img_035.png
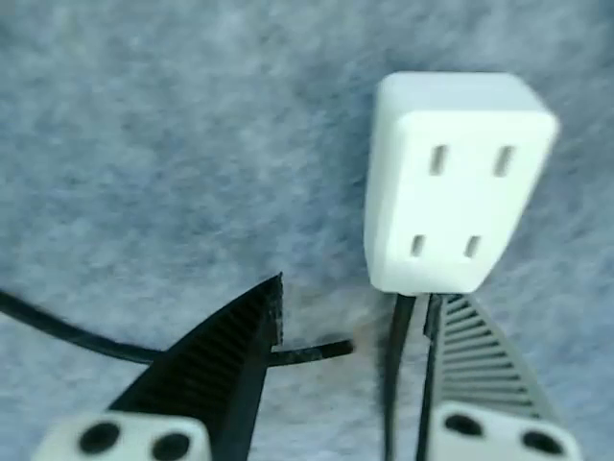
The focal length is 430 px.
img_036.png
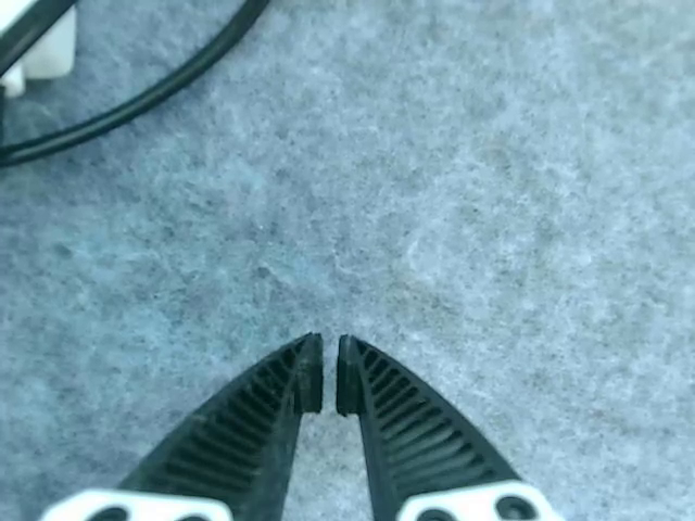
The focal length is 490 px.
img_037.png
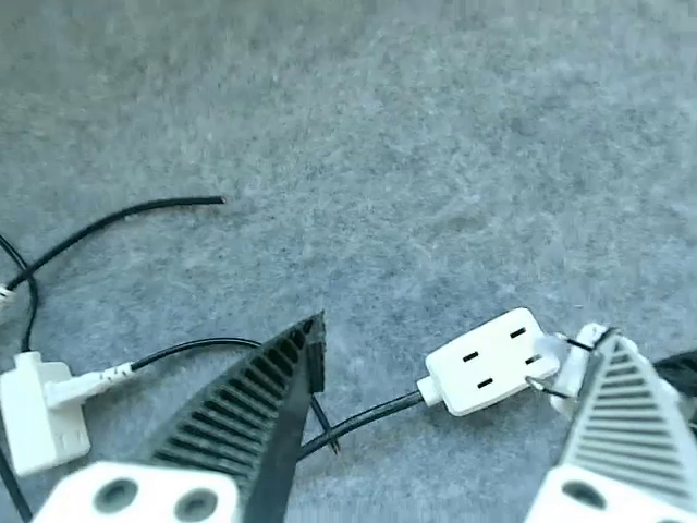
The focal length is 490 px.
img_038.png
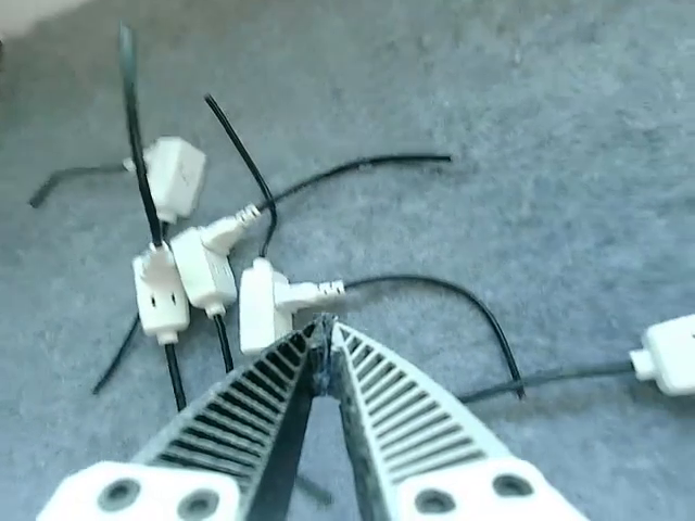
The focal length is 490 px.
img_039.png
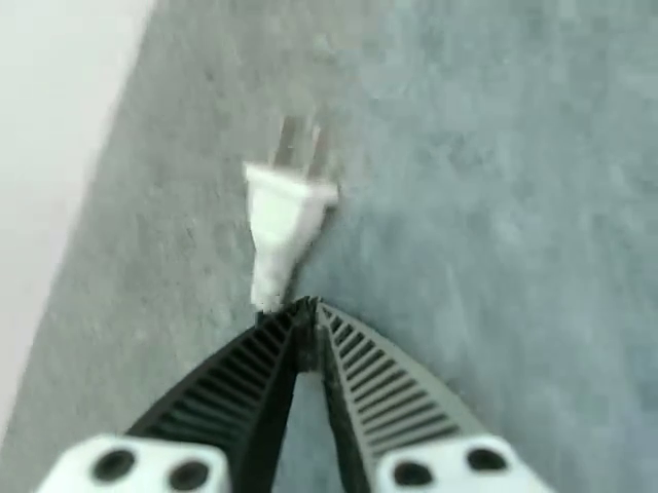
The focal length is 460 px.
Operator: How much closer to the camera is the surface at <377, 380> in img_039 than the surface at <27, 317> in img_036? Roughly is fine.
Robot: 28 millimetres
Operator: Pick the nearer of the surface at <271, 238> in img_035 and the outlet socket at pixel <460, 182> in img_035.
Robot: The outlet socket at pixel <460, 182> in img_035
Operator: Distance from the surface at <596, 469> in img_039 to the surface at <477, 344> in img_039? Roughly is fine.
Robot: Roughly 31 millimetres
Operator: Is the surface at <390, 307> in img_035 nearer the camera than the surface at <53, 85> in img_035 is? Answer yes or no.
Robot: No
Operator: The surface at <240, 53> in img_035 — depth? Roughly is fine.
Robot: Roughly 87 millimetres
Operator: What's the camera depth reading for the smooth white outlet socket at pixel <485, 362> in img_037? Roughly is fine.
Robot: Roughly 208 millimetres
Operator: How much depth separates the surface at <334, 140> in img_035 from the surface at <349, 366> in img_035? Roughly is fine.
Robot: Roughly 47 millimetres
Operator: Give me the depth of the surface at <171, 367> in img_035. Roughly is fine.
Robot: Roughly 91 millimetres
